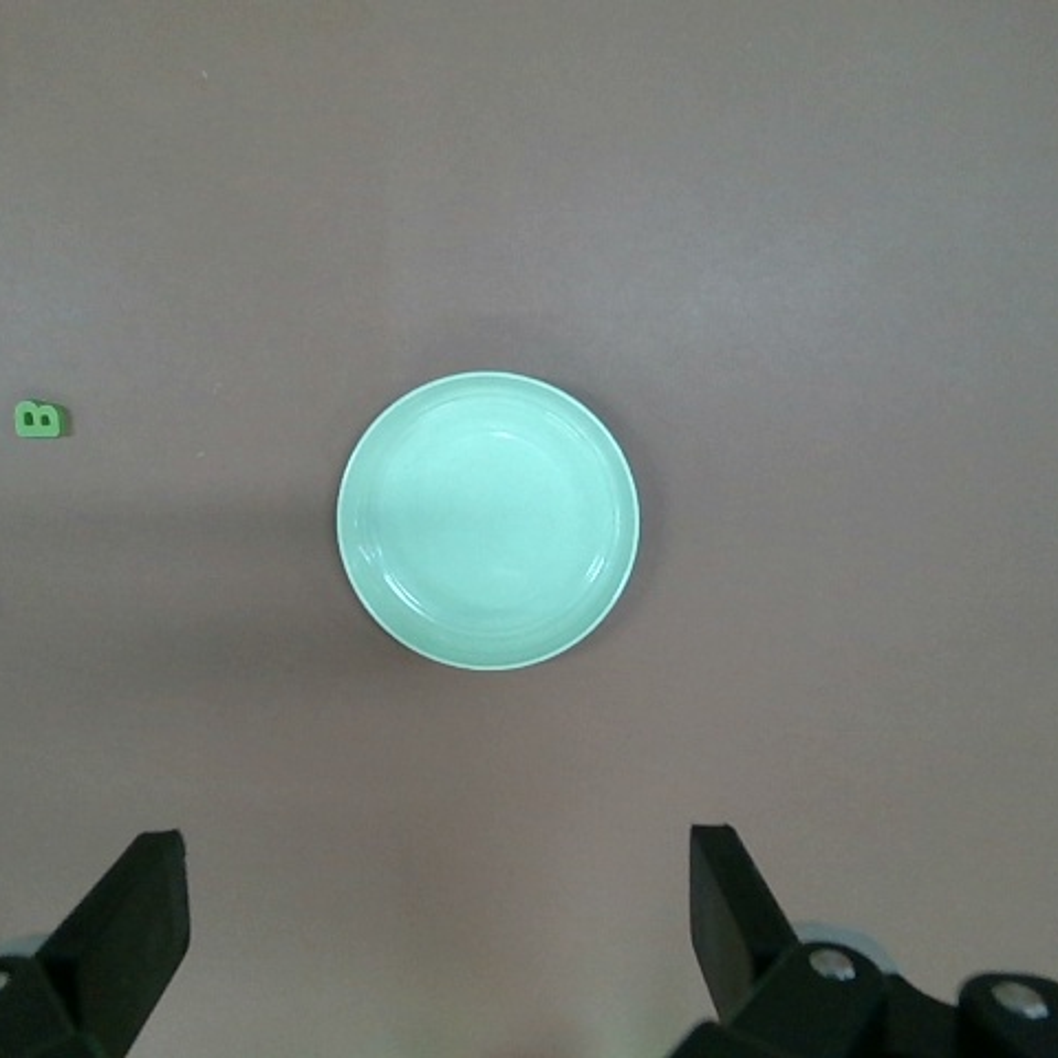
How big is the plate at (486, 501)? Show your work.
Real span ≈ 19.8 cm
Opposite edges: (338, 521), (638, 521)
Apparent span = 638 - 338 = 300 px
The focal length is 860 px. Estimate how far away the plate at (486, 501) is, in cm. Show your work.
Depth = focal length * real span / apparent span = 860 * 19.8 / 300 = 56.8 cm
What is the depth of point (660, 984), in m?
0.63
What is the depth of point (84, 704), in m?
0.62
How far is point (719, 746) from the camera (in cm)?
60.1
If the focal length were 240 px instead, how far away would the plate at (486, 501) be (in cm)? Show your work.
Depth = focal length * real span / apparent span = 240 * 19.8 / 300 = 15.8 cm
